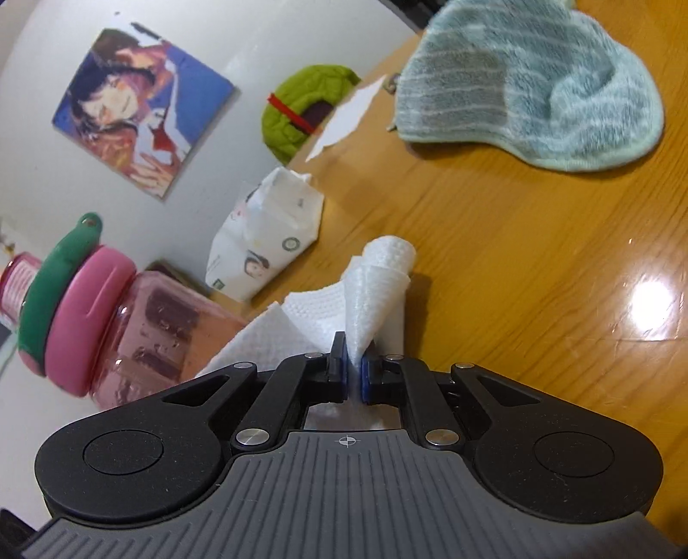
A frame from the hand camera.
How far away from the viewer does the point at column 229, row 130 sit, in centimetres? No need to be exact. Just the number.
139
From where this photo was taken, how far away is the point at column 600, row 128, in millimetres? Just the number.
102
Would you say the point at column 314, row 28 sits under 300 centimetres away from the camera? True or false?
true
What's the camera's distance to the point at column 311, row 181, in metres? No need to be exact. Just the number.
0.48
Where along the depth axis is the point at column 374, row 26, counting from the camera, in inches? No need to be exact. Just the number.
51
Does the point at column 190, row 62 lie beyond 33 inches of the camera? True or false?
true
